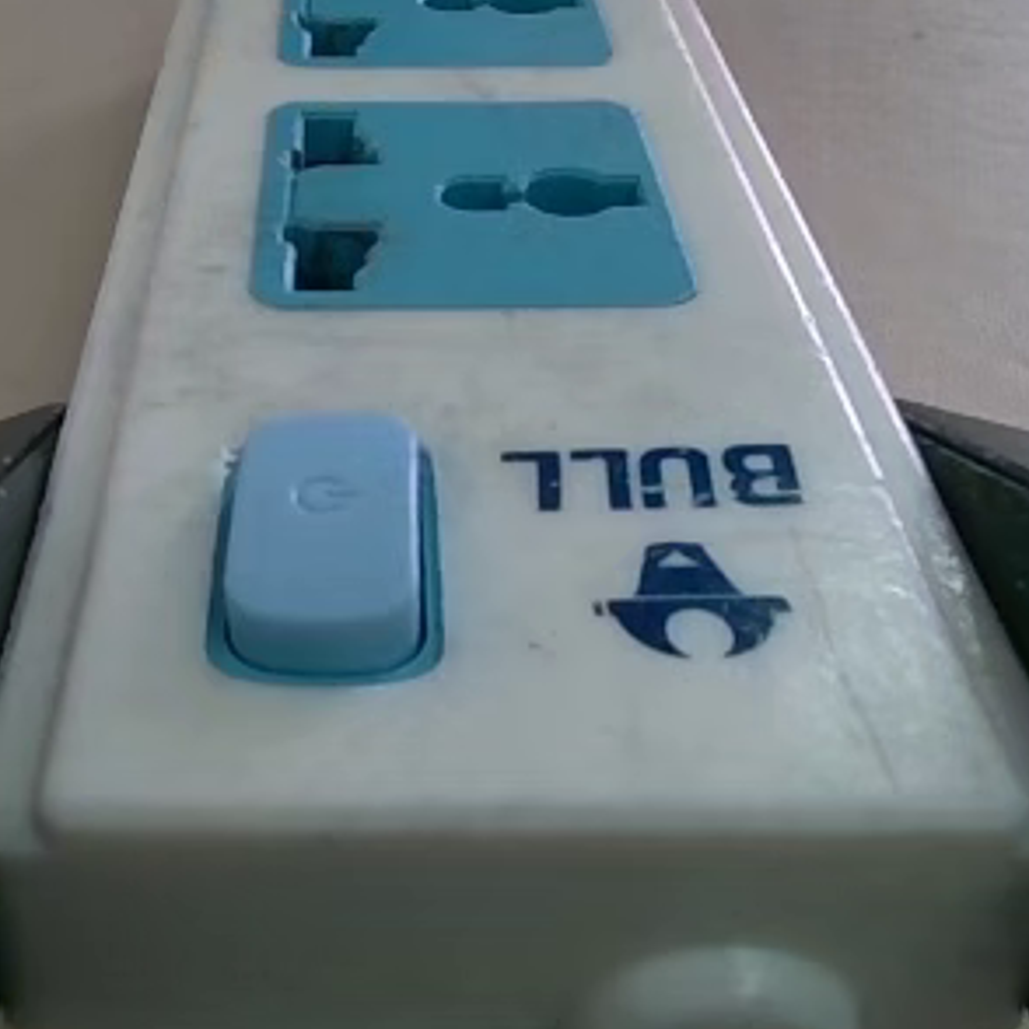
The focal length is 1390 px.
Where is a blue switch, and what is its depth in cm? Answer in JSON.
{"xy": [327, 589], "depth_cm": 7.5}
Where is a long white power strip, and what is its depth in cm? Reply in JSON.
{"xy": [523, 747], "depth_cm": 7.1}
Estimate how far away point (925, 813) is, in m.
0.066
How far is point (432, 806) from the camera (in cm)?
6.9
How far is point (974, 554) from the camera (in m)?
0.082
